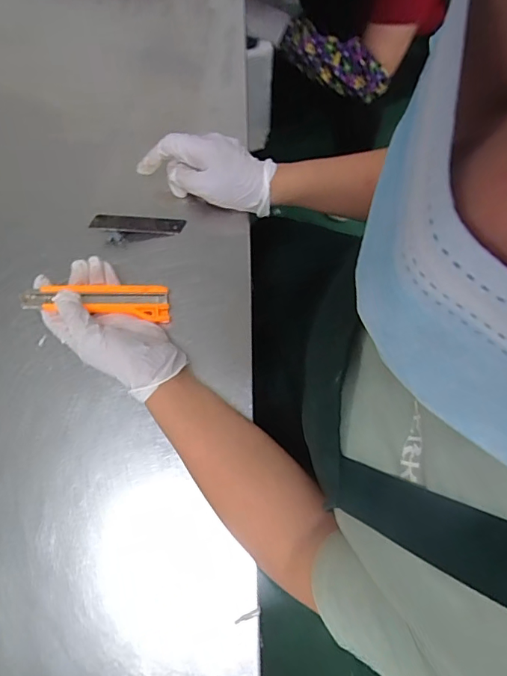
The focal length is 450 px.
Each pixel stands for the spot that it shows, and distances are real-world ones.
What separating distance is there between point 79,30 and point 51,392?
49.1cm

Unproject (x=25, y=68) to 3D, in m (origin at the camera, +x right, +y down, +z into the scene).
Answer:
(-0.306, -0.361, 0.606)

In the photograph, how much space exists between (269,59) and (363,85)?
0.216m

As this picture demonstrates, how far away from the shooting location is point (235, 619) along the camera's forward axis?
41.0cm

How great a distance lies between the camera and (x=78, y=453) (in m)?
0.448

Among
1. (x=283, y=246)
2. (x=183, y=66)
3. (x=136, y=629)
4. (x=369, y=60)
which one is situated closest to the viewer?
(x=136, y=629)

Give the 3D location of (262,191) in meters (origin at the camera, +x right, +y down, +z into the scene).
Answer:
(0.010, -0.158, 0.489)

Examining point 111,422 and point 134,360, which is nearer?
point 134,360

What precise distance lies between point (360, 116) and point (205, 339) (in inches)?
40.24

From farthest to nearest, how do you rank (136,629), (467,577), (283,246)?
(283,246) > (136,629) > (467,577)

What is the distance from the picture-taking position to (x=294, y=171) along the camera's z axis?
0.499 metres

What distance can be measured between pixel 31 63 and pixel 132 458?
0.541 m

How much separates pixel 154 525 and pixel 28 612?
13.9 centimetres

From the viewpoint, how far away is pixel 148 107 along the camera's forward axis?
554 mm

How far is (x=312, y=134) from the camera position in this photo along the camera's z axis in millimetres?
1251

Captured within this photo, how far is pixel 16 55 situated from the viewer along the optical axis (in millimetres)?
600

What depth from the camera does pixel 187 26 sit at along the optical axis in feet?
1.989

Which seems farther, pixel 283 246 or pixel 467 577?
pixel 283 246

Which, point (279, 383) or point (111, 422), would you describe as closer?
point (111, 422)

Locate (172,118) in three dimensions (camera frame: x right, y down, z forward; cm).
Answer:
(-10.2, -27.6, 57.0)

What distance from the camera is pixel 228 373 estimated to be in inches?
18.78

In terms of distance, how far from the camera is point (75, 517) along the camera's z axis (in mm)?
436

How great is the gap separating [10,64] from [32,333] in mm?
386
